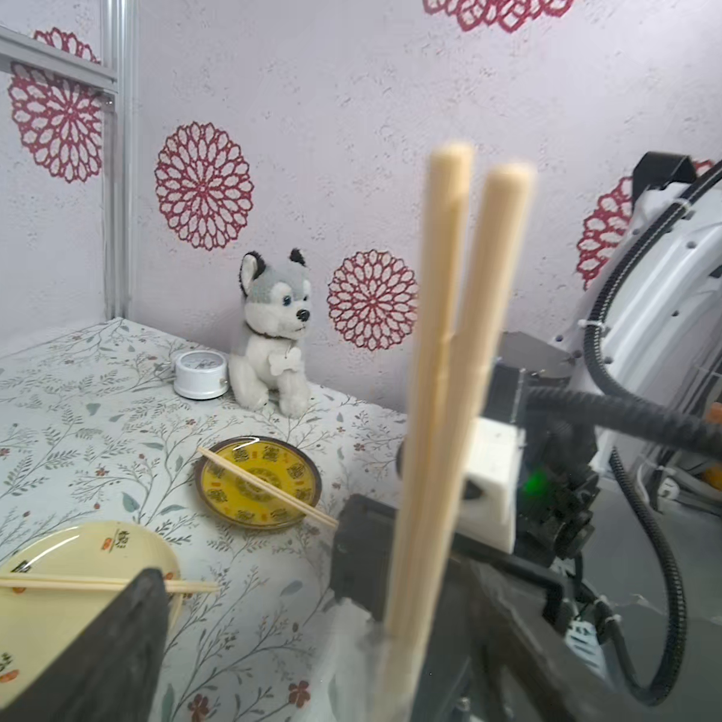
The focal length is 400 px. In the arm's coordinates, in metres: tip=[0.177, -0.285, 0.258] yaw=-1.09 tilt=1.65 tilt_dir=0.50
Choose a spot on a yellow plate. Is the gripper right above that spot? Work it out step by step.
Yellow plate: at (19, 627)
Spot straight below the gripper: below the picture
Offset right in the picture ~ -0.189 m
Offset up in the picture ~ 0.138 m
Picture right, in the arm's axes = (cos(yaw), sin(yaw)) = (cos(-1.09), sin(-1.09)) = (0.462, -0.887)
Picture up, in the arm's axes = (-sin(yaw), cos(yaw)) = (0.887, 0.462)
Move = offset right * picture right + offset up * picture up = -0.189 * (0.462, -0.887) + 0.138 * (0.887, 0.462) = (0.035, 0.231) m
Goal = tip + move = (0.177, -0.285) + (0.035, 0.231) = (0.212, -0.054) m
Length of the move = sqrt(0.035**2 + 0.231**2) = 0.234 m
Lined up (within 0.02 m)? 0.234 >= 0.02, so no
